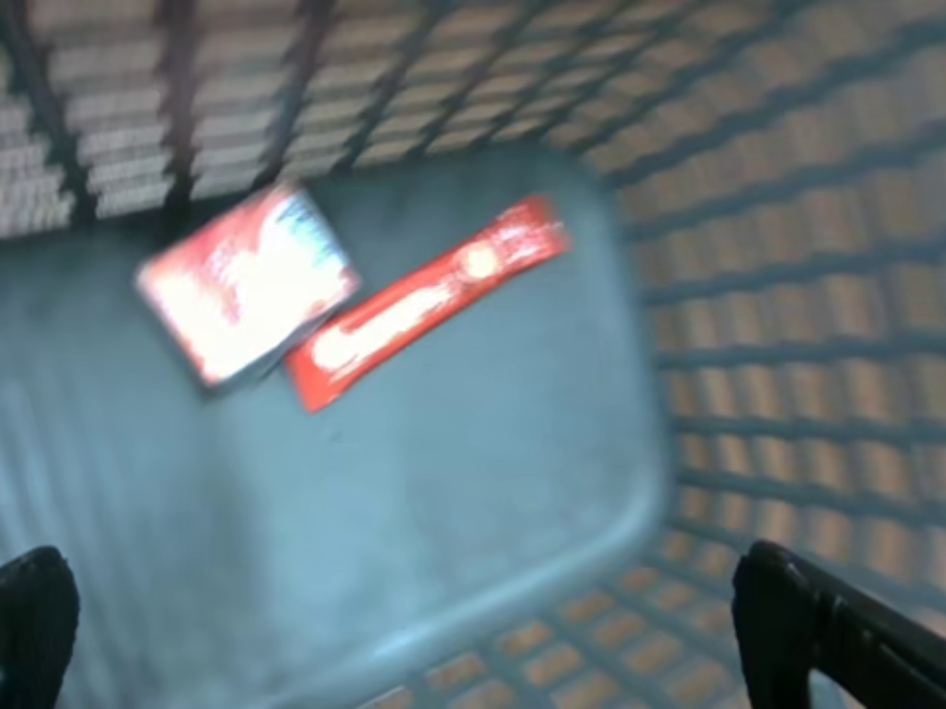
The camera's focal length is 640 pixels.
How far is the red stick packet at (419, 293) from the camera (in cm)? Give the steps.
Actual size ≈ 2.7 cm
Opposite edges: (408, 276), (439, 324)
Size in the image = √((439 − 408)² + (324 − 276)²) = 57 px
Distance = focal length × actual size ÷ size in the image = 640 × 2.7 ÷ 57 = 30.3 cm
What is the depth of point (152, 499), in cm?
26.4
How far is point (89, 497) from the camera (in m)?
0.256
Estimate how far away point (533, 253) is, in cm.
32.2
